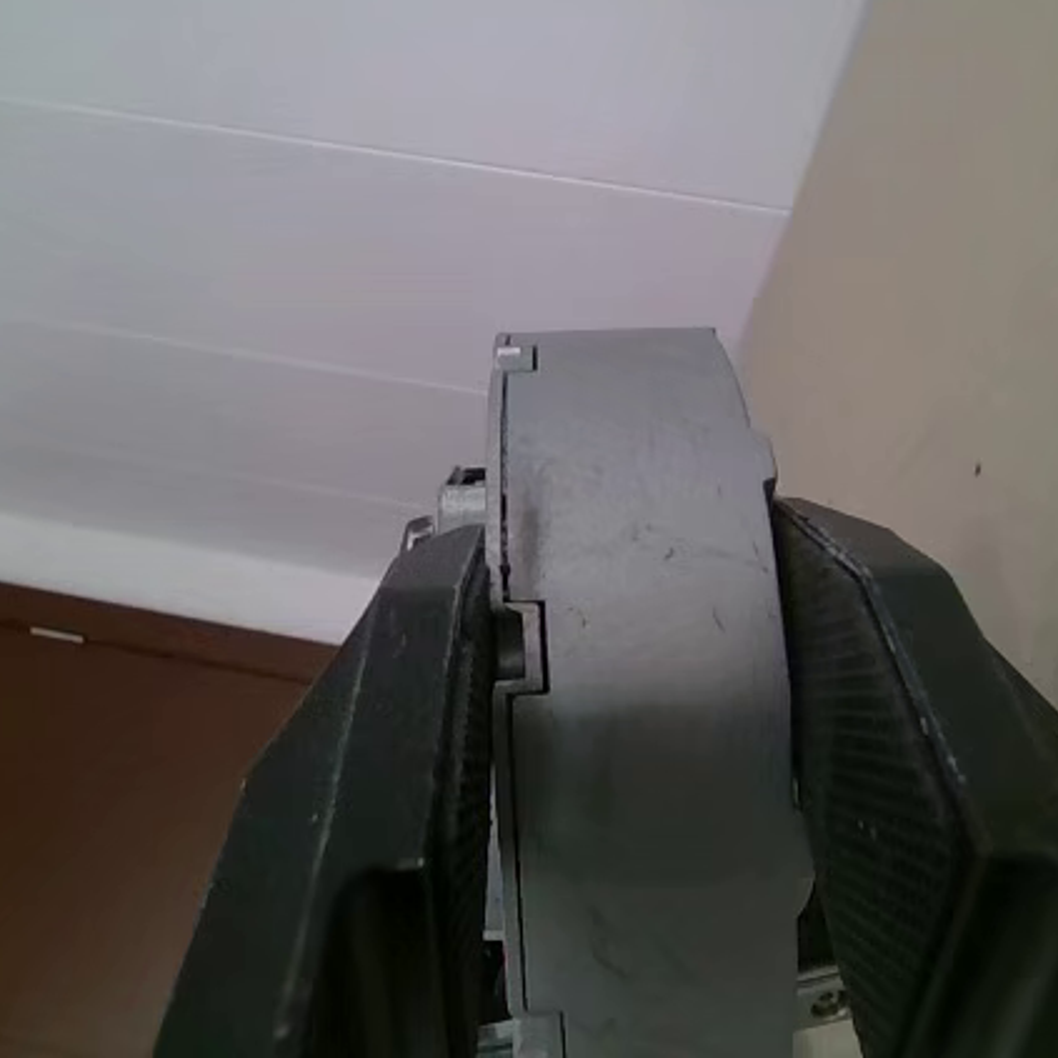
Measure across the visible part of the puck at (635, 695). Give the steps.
Physical size ≈ 2.4 cm
Opposite edges: (509, 700), (789, 690)
Size in pixels = √((789 - 509)² + (700 - 690)²) = 280 px
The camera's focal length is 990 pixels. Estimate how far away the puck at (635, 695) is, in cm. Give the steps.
Distance = focal length · physical size / size in pixels = 990 · 2.4 / 280 = 8.5 cm
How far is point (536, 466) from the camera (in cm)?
9.5
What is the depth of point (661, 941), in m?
0.09
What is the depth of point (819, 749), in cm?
7.9
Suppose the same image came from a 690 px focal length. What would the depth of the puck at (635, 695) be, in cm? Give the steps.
Distance = focal length · physical size / size in pixels = 690 · 2.4 / 280 = 5.9 cm
